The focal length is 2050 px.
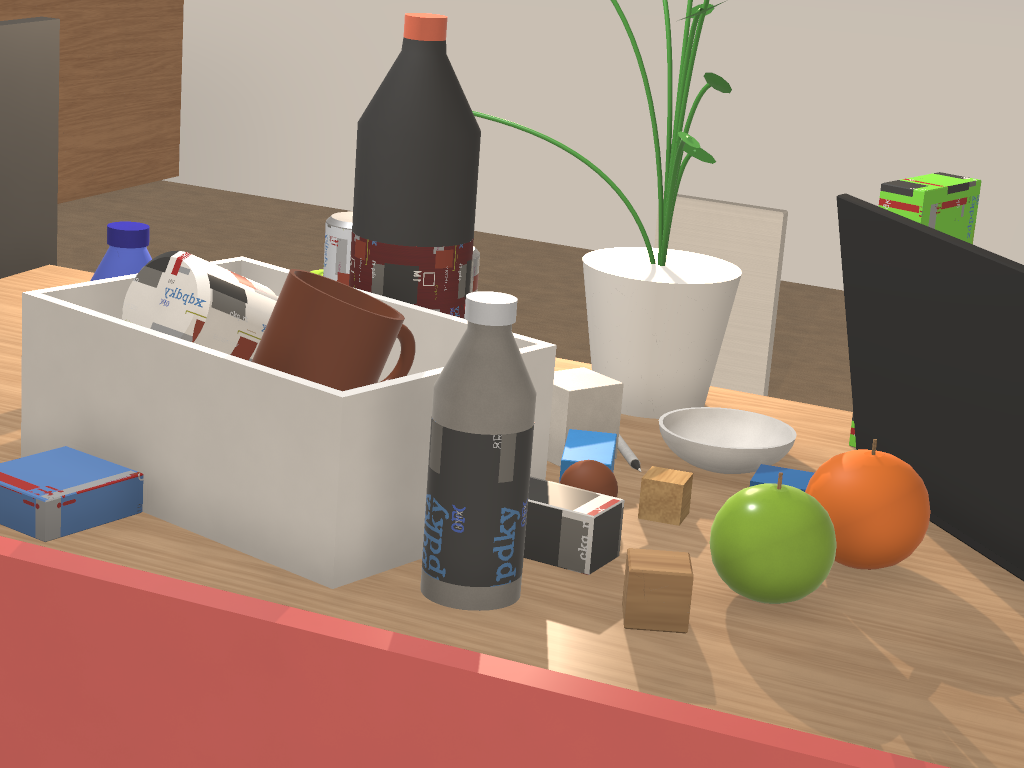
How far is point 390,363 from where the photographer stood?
1.43 metres

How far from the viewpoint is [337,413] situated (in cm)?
120.1

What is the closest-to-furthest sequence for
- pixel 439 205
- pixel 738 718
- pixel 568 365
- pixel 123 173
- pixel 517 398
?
1. pixel 738 718
2. pixel 517 398
3. pixel 439 205
4. pixel 568 365
5. pixel 123 173

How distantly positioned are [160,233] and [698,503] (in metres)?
4.85

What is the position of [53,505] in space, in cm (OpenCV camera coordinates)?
(-28.3, 7.5, 126.6)

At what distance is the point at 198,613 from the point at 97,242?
5.13m

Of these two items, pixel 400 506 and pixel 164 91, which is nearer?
pixel 400 506

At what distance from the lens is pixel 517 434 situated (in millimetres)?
1191

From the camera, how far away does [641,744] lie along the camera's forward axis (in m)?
0.86

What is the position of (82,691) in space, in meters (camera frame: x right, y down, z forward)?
(-0.204, 0.146, 0.973)

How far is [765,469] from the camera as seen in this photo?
1446mm

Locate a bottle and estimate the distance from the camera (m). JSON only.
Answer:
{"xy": [479, 464], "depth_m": 1.187}

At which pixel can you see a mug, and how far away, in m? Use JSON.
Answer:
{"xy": [333, 334], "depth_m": 1.273}

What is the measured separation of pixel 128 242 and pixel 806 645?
1.889 ft

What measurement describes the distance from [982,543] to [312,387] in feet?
1.54

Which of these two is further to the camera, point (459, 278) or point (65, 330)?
point (459, 278)

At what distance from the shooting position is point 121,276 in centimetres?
143.9

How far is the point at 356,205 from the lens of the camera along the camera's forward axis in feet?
4.79

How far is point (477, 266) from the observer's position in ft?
5.24
